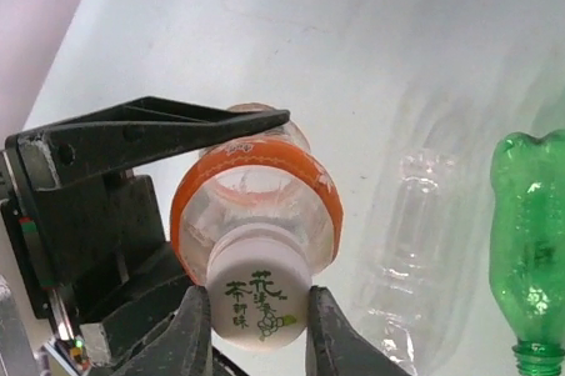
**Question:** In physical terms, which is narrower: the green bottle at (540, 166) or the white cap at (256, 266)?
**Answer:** the white cap

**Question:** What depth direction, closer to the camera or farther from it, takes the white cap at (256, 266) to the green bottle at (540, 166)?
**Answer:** farther

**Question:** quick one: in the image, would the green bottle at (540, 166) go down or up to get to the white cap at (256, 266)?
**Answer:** down

